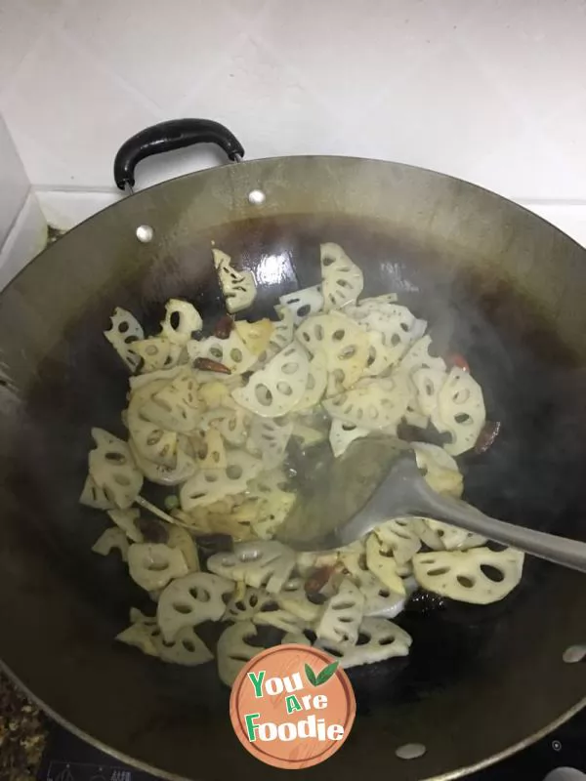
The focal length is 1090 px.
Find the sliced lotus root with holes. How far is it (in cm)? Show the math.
Pixel: (470, 573)
Endpoints: (413, 573), (522, 573)
Apparent size = 522 - 413 = 109 px
Real size: about 6.5 cm
Distance from the camera = focal length * real size / apparent size = 1090 * 6.5 / 109 = 65.0 cm
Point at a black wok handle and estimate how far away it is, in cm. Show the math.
Pixel: (171, 143)
Endpoints: (114, 159), (229, 130)
Apparent size = sqrt((229 - 114)^2 + (159 - 130)^2) = 119 px
Real size: about 7.8 cm
Distance from the camera = focal length * real size / apparent size = 1090 * 7.8 / 119 = 71.4 cm
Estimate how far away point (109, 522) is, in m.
0.677
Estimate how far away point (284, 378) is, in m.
0.733
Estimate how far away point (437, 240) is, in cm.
74.4
